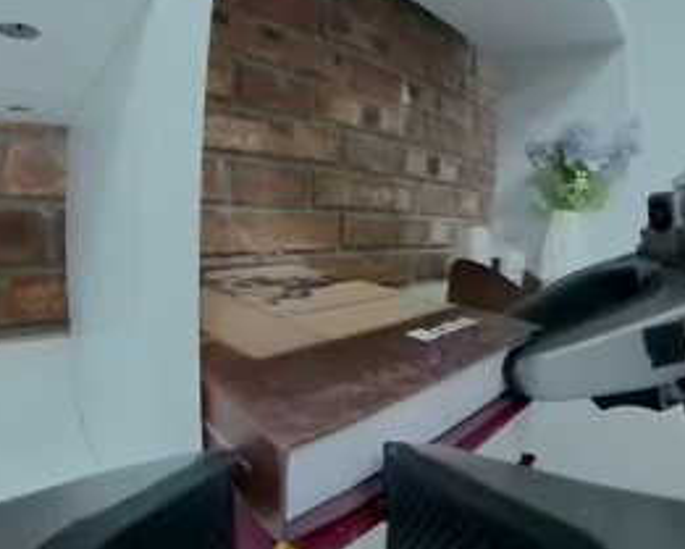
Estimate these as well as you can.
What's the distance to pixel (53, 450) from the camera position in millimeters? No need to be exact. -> Roughly 222 mm
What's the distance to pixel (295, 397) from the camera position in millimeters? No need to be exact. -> Roughly 104 mm
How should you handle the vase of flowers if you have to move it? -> Gently, keeping it upright
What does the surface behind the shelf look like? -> It has rows of rough reddish-brown bricks separated by mortar lines.
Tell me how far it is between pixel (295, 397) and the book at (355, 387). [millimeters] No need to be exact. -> Roughly 18 mm
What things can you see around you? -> I can see stacked books, a brick wall, white shelving, flowers in a white vase and gripper parts.
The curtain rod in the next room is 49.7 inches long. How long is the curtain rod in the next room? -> 49.7 inches
